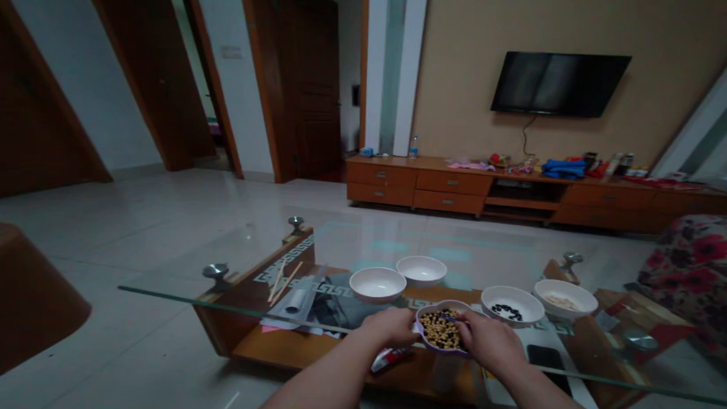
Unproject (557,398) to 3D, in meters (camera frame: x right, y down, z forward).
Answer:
(0.212, 0.280, 0.246)

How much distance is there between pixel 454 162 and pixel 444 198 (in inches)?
13.22

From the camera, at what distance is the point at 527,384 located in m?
0.269

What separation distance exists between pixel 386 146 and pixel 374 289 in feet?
6.057

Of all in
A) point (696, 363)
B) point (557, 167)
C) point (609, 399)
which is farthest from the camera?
point (557, 167)

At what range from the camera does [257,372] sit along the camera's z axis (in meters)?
0.783

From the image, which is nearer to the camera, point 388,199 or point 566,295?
point 566,295

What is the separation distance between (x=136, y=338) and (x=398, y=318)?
41.29 inches

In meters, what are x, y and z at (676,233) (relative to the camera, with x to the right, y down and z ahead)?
(1.224, 0.141, 0.930)

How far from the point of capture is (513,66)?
342.3 centimetres

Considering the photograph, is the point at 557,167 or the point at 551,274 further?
the point at 557,167

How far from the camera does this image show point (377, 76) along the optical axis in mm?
1958

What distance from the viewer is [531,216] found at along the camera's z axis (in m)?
1.806

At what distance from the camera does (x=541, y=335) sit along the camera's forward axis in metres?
0.632

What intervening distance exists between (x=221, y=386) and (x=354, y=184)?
1.566m

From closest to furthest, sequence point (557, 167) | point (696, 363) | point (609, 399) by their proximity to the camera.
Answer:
point (609, 399)
point (696, 363)
point (557, 167)

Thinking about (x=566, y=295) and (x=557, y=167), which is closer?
(x=566, y=295)

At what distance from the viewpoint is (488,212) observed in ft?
6.567

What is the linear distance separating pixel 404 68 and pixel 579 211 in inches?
66.14

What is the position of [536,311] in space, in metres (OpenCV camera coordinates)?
(0.333, 0.269, 0.465)

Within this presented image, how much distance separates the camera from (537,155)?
1863mm

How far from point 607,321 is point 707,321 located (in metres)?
0.414

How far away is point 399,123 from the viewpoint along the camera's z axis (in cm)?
208.6
